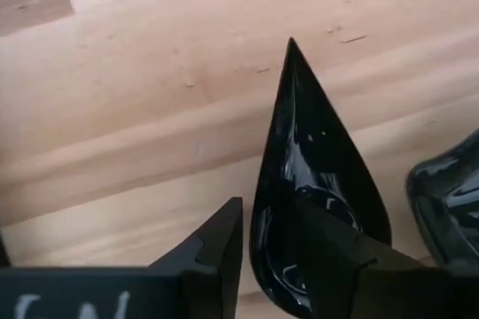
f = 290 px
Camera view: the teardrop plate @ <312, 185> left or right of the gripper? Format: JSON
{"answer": "right"}
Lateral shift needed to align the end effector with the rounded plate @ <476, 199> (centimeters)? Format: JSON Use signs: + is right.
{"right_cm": 6.1}
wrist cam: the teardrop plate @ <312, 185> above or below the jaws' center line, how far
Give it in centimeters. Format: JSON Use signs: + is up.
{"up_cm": 1.7}
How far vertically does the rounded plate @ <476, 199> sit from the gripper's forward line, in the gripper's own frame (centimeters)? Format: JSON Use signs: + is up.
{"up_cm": 1.5}
